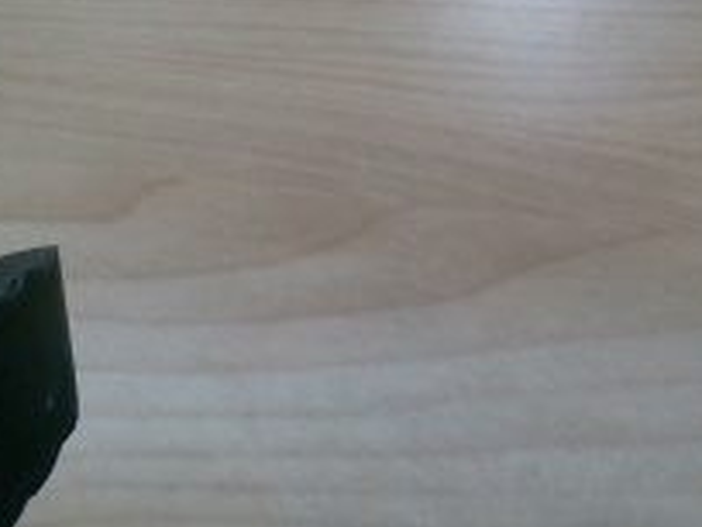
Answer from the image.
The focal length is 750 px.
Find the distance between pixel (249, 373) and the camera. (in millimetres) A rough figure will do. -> around 147 mm
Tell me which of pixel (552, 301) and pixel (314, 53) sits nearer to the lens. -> pixel (552, 301)
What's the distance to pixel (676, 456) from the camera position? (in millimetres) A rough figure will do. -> around 134 mm
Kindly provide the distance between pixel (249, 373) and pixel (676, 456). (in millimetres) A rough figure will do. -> around 80 mm
